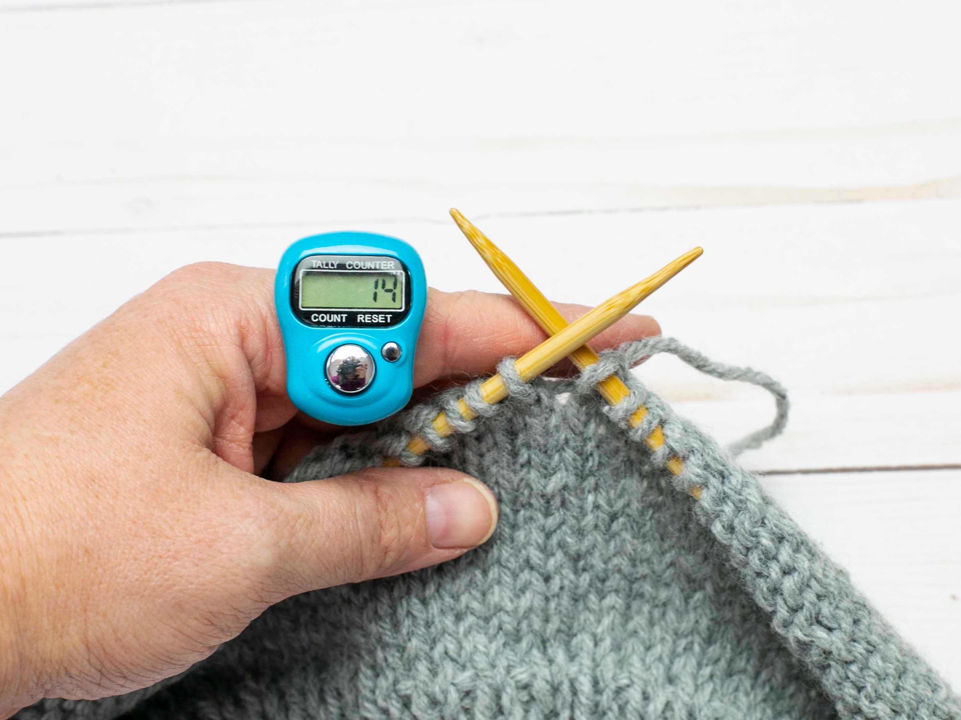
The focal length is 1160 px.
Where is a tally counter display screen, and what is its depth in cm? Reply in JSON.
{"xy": [351, 290], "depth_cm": 24.5}
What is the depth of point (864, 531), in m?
0.310
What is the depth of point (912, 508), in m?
0.310
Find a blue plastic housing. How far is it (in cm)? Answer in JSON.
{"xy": [368, 338], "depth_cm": 24.5}
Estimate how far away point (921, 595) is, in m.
0.308
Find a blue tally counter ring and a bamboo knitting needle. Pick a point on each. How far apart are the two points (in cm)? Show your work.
Blue tally counter ring: pixel (351, 325), depth ≈ 24.6 cm
Bamboo knitting needle: pixel (562, 346), depth ≈ 25.5 cm
Offset in the image plane ≈ 4.6 cm
Depth offset = 25.5 - 24.6 = 0.9 cm
Straight-line distance = sqrt(offset in the image plane^2 + depth offset^2) = sqrt(4.6^2 + 0.9^2) = 4.7 cm
